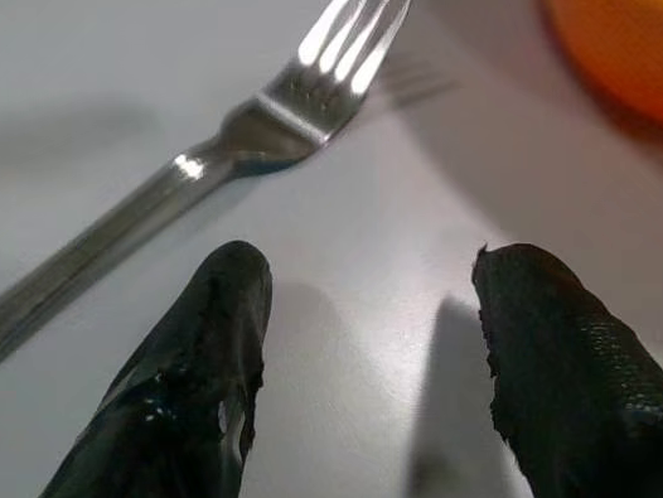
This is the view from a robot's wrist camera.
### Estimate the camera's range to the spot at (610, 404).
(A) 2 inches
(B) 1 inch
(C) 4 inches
(A) 2 inches

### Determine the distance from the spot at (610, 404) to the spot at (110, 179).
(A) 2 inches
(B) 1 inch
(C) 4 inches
(C) 4 inches

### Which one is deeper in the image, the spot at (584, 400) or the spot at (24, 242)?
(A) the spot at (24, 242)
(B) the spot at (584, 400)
(A) the spot at (24, 242)

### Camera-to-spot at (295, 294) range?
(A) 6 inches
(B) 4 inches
(B) 4 inches

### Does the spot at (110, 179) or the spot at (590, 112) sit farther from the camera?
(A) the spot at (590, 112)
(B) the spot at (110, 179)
(A) the spot at (590, 112)

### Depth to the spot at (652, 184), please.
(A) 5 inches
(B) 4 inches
(A) 5 inches

